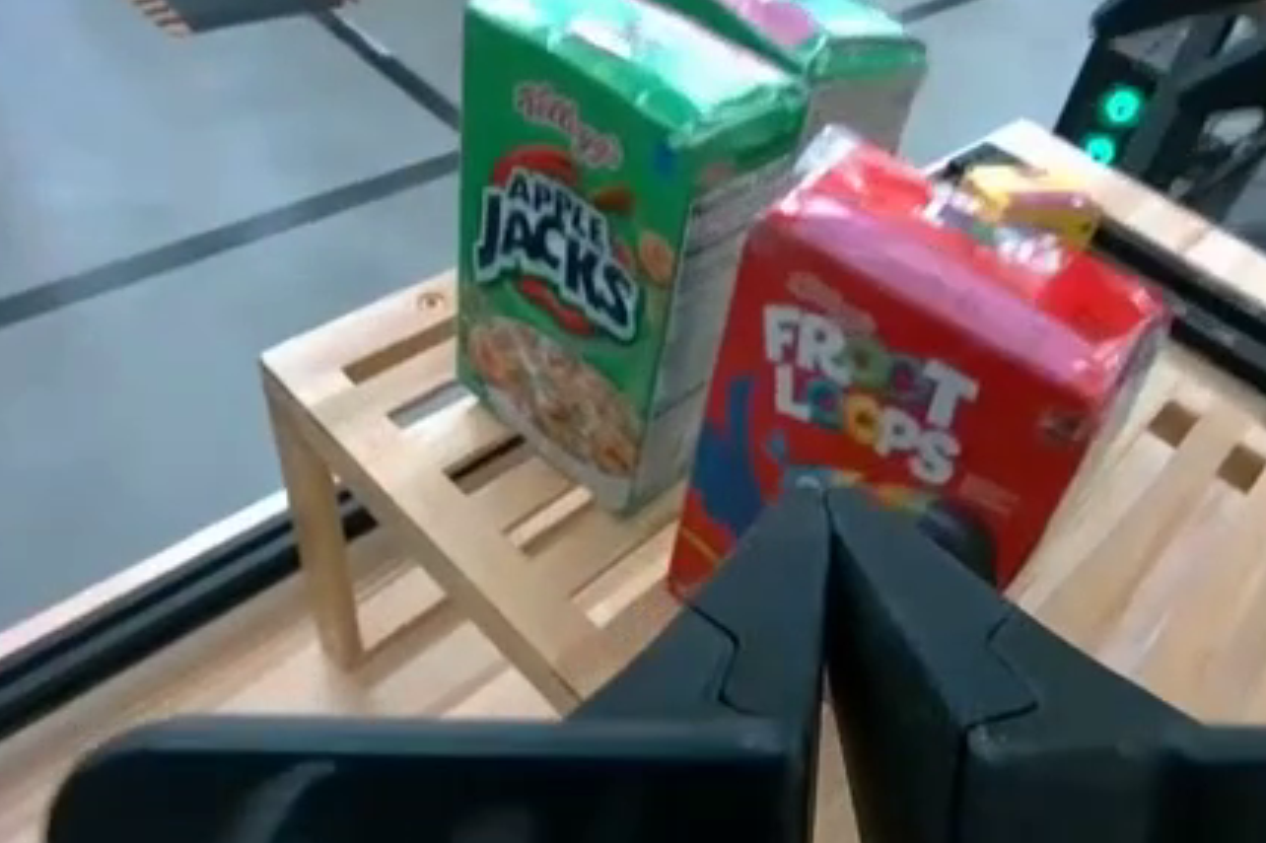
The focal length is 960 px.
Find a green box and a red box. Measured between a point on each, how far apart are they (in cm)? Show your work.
Green box: at (634, 122), depth: about 19.8 cm
Red box: at (936, 353), depth: about 16.6 cm
Difference in the image plane: about 7.4 cm
Depth difference = 19.8 - 16.6 = 3.2 cm
Total distance = sqrt(difference in the image plane^2 + depth difference^2) = sqrt(7.4^2 + 3.2^2) = 8.1 cm
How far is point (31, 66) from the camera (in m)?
2.13
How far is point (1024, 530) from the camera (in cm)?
17.1
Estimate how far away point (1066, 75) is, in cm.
309.8
